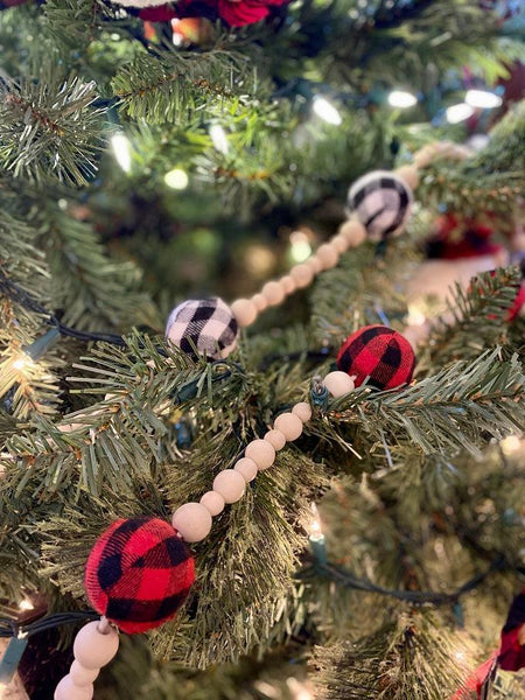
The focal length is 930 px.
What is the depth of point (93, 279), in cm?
61.1
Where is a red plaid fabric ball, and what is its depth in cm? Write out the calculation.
Position in the image: (139, 573)
Opposite edges: (120, 628), (156, 518)
Apparent size = √((156 − 120)² + (628 − 518)²) = 116 px
Actual size ≈ 5.0 cm
Distance from the camera = focal length × actual size / apparent size = 930 × 5.0 / 116 = 40.1 cm
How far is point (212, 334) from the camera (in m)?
0.49
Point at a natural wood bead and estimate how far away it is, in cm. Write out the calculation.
Position in the image: (191, 522)
Opposite edges: (183, 505), (202, 539)
Apparent size = √((202 − 183)² + (539 − 505)²) = 39 px
Actual size ≈ 1.8 cm
Distance from the camera = focal length × actual size / apparent size = 930 × 1.8 / 39 = 42.9 cm
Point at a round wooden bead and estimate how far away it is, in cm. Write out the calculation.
Position in the image: (95, 645)
Opposite edges: (79, 663), (112, 628)
Apparent size = √((112 − 79)² + (663 − 628)²) = 48 px
Actual size ≈ 2.1 cm
Distance from the camera = focal length × actual size / apparent size = 930 × 2.1 / 48 = 40.7 cm
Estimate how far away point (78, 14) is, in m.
0.50
